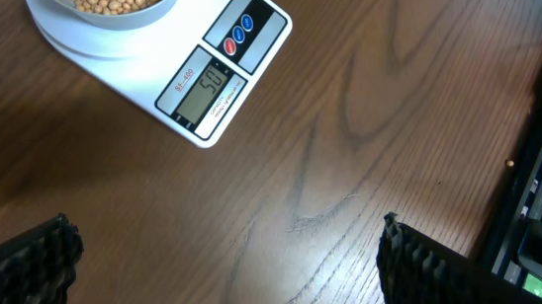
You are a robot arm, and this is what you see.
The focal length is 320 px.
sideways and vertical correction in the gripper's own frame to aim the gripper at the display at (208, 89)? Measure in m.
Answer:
left by 0.021 m / down by 0.022 m
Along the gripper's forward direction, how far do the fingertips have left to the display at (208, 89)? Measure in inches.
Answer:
about 7.7 in
